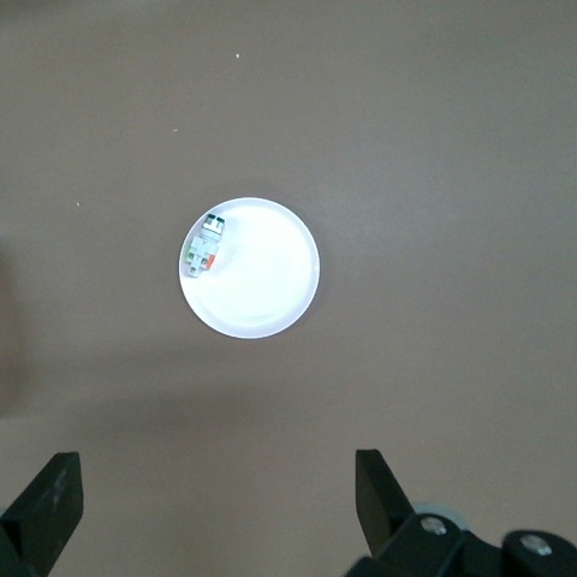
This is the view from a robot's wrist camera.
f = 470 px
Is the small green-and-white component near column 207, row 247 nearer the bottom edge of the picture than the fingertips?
no

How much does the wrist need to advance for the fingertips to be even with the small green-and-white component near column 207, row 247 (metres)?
0.443 metres

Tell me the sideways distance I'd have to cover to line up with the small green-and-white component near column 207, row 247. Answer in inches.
1.5 inches left

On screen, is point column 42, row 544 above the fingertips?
no

